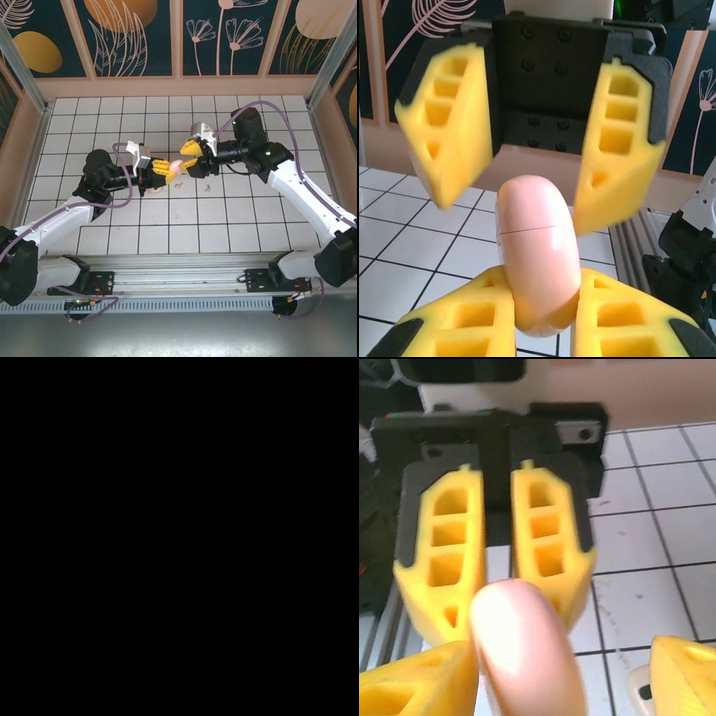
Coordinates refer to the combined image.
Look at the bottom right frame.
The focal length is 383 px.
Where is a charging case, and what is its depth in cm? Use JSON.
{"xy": [640, 693], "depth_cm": 34.7}
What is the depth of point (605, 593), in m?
0.45
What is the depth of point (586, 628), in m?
0.42
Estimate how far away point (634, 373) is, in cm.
69.1
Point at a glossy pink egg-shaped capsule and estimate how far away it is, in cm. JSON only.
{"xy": [525, 664], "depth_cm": 8.1}
